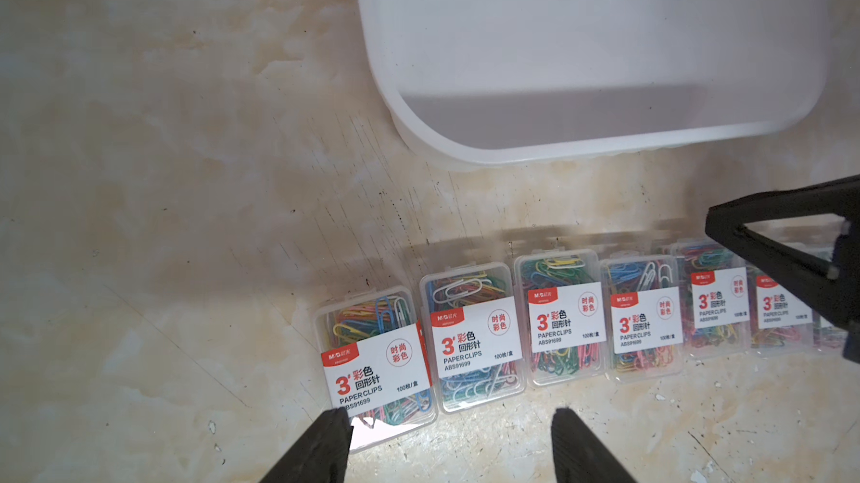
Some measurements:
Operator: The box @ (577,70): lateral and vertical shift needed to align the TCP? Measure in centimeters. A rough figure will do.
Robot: right by 9, up by 9
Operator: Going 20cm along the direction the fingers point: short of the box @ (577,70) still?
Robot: Nope.
